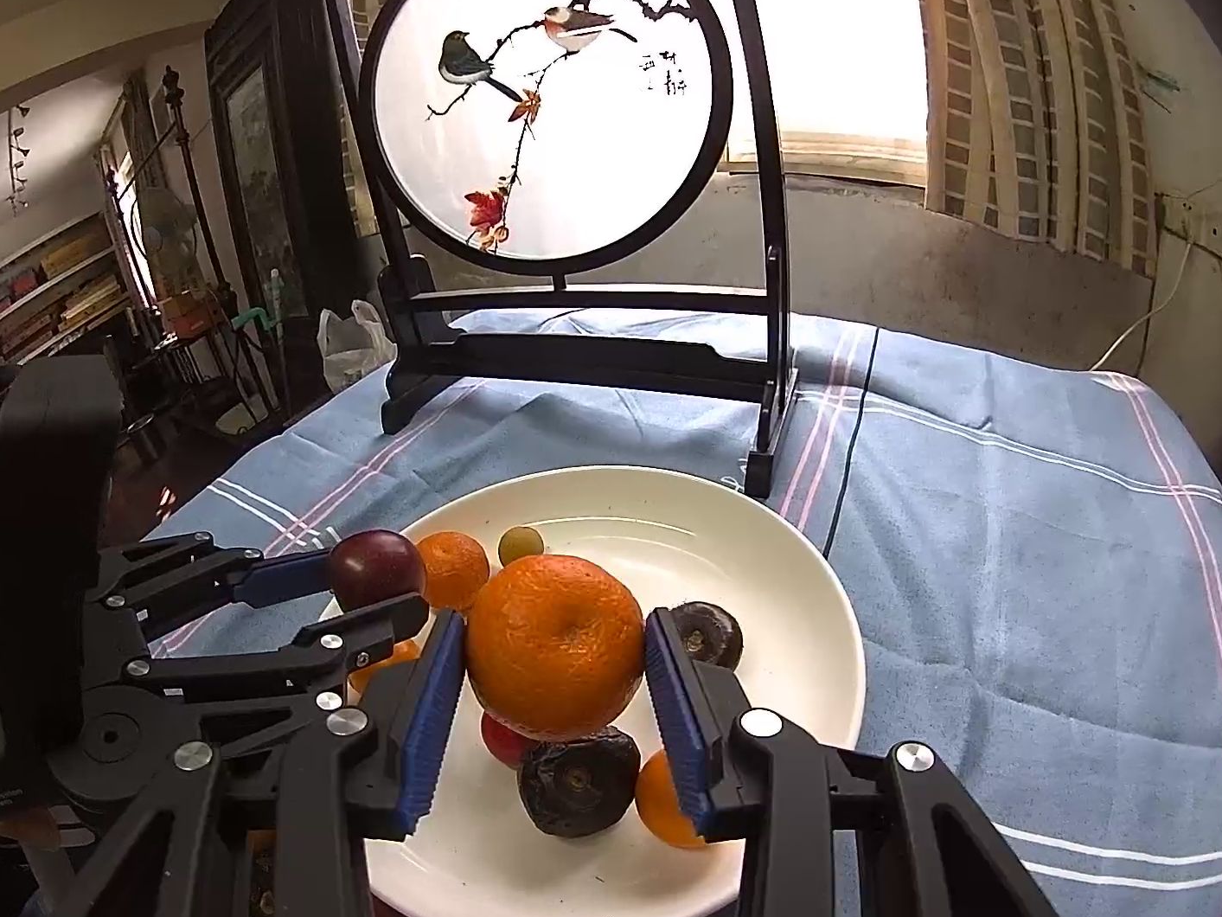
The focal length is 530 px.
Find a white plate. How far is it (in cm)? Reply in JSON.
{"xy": [477, 872], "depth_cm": 16.2}
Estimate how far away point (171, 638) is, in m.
0.296
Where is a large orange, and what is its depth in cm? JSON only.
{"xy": [554, 633], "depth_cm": 11.2}
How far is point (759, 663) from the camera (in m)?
0.217
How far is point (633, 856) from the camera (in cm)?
16.0
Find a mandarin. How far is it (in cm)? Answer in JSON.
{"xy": [454, 560], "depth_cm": 26.7}
